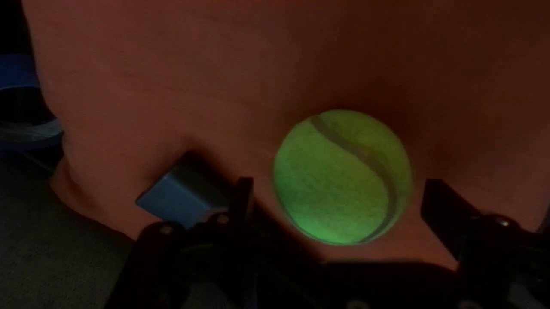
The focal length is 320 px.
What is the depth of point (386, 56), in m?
0.139
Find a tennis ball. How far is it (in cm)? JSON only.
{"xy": [342, 175], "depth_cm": 12.1}
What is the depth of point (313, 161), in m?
0.125
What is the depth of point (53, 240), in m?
0.295
